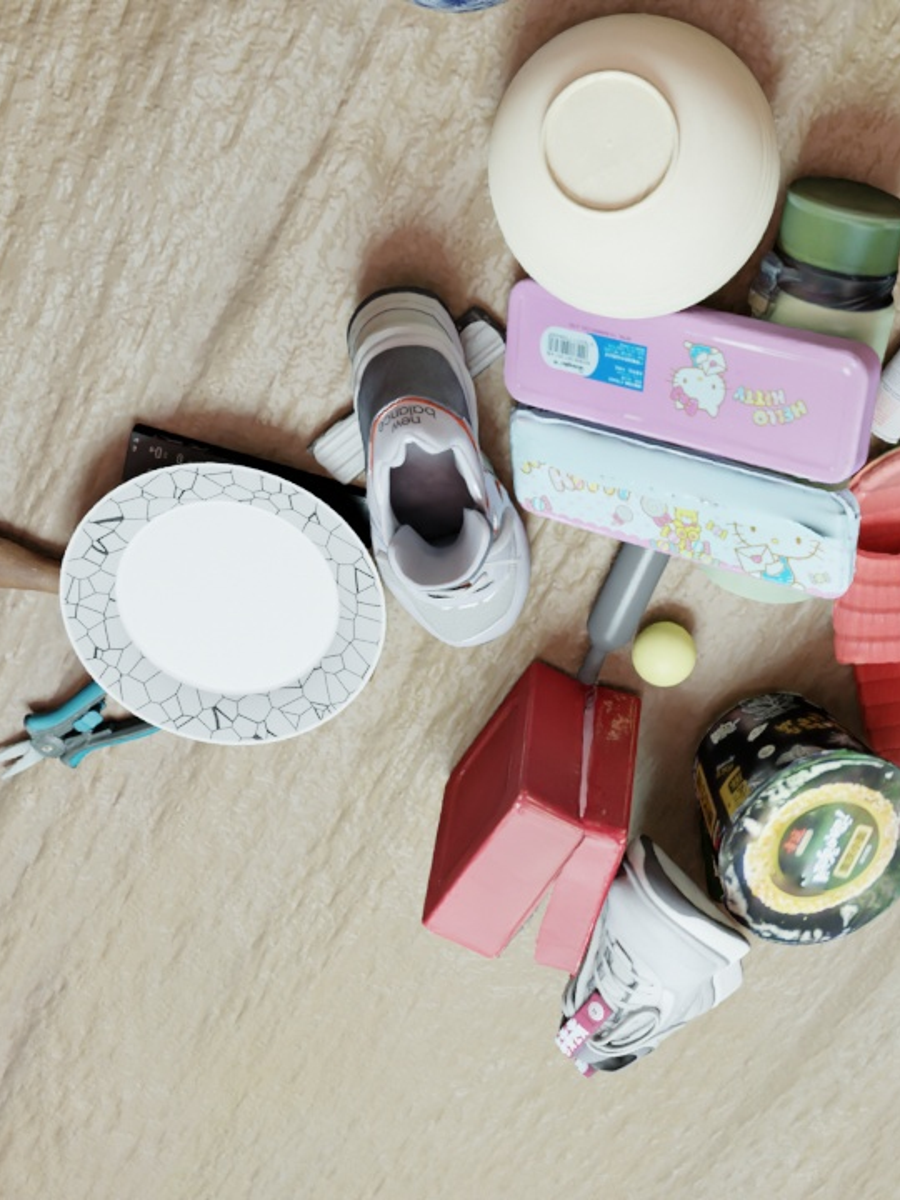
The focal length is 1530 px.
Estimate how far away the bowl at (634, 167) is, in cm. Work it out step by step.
Edge pixels: (634, 13), (634, 320)
Actual size parallel to the image plane ≈ 15.0 cm
Apparent size = 320 − 13 = 307 px
Depth = focal length × actual size ÷ apparent size = 1530 × 15.0 ÷ 307 = 74.8 cm
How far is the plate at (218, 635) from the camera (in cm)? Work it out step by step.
Edge pixels: (60, 602), (386, 602)
Actual size parallel to the image plane ≈ 19.5 cm
Apparent size = 386 − 60 = 326 px
Depth = focal length × actual size ÷ apparent size = 1530 × 19.5 ÷ 326 = 91.5 cm
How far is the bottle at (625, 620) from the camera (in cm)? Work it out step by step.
Edge pixels: (645, 548), (585, 684)
Actual size parallel to the image plane ≈ 9.1 cm
Apparent size = √((645 − 585)² + (684 − 548)²) = 149 px
Depth = focal length × actual size ÷ apparent size = 1530 × 9.1 ÷ 149 = 93.4 cm
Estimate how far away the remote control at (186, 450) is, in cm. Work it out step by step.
Edge pixels: (124, 453), (368, 517)
Actual size parallel to the image plane ≈ 14.9 cm
Apparent size = √((368 − 124)² + (517 − 453)²) = 252 px
Depth = focal length × actual size ÷ apparent size = 1530 × 14.9 ÷ 252 = 90.5 cm
